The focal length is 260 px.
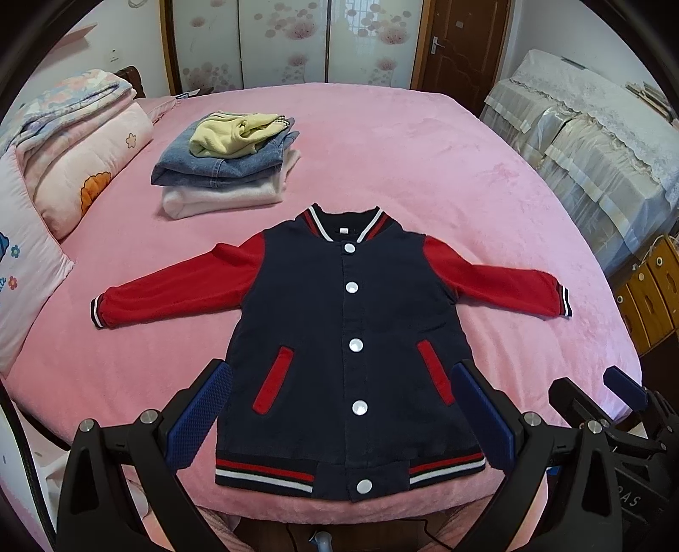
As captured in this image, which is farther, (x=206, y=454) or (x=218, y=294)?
(x=218, y=294)

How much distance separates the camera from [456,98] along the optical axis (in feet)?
6.968

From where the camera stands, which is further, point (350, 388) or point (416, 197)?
point (416, 197)

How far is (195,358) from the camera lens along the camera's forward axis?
29.2 cm

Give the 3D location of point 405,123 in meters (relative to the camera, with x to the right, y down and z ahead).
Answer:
(0.241, -0.594, 0.788)

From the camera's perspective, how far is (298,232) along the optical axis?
41.1cm

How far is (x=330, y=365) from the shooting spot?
299 millimetres

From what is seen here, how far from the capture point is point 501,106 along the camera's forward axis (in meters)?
1.270

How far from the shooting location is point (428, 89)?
209.1 cm

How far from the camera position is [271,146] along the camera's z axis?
0.438 m

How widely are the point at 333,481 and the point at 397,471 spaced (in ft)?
0.226

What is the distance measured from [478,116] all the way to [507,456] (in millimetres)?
3323

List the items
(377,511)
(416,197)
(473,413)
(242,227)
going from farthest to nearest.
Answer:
(416,197) > (242,227) > (377,511) > (473,413)

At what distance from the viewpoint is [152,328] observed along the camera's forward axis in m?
0.308

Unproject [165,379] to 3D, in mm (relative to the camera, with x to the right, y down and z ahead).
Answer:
(-223, 118, 270)

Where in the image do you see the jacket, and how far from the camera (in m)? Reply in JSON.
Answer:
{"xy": [340, 339], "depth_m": 0.319}

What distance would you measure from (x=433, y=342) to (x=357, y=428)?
0.459 feet

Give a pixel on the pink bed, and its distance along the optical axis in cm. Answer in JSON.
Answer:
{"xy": [424, 149], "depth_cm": 65.6}

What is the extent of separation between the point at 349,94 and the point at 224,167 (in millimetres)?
953
